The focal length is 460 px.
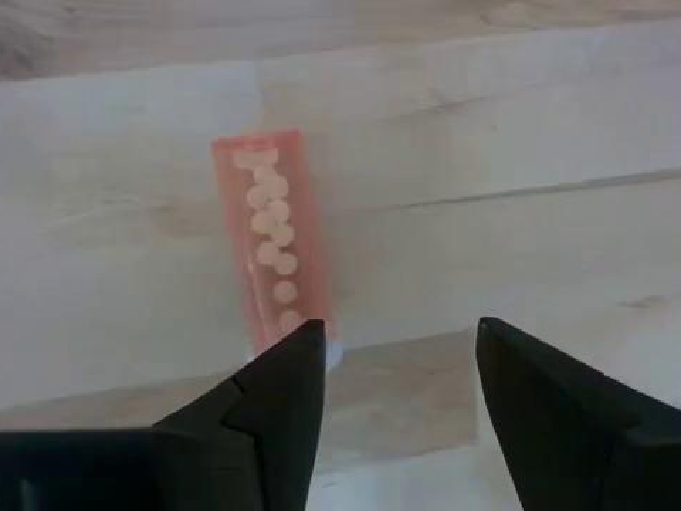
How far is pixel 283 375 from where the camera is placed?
0.075 meters

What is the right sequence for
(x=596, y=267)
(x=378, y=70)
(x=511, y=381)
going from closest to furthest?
(x=511, y=381), (x=378, y=70), (x=596, y=267)

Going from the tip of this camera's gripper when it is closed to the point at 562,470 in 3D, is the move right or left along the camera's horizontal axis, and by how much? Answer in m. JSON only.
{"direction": "right", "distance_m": 0.019}

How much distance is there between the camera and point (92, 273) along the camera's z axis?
13.0cm

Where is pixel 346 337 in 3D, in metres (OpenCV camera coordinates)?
(0.002, 0.026, 0.144)

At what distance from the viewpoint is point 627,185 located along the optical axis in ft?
0.464

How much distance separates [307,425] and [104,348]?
0.267ft

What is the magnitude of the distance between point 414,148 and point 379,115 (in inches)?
0.54

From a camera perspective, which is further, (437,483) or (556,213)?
(437,483)

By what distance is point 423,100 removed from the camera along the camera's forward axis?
127 millimetres

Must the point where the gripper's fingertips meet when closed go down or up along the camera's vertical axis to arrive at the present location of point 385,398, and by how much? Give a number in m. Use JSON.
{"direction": "down", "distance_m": 0.027}

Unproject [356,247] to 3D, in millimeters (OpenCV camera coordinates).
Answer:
(5, -2, 137)

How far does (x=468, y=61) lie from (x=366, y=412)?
0.113 meters

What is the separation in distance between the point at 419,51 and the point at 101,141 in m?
0.087

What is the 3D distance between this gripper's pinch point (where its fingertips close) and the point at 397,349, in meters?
0.040

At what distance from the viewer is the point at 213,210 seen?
0.423 feet

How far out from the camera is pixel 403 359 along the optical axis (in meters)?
0.149

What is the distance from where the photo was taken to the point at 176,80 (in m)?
0.119

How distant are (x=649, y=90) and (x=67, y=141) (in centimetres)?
16.5

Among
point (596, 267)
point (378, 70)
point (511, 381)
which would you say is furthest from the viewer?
point (596, 267)

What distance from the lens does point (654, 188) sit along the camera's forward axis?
0.143 m

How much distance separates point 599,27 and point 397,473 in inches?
6.12

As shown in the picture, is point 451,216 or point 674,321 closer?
point 451,216

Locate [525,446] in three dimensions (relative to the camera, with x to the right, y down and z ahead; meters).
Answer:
(0.033, 0.034, 0.080)

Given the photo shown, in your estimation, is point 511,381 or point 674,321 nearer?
point 511,381

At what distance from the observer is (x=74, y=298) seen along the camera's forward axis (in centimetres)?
13.1

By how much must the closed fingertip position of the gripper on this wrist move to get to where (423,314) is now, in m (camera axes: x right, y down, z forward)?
(0.012, -0.001, 0.036)
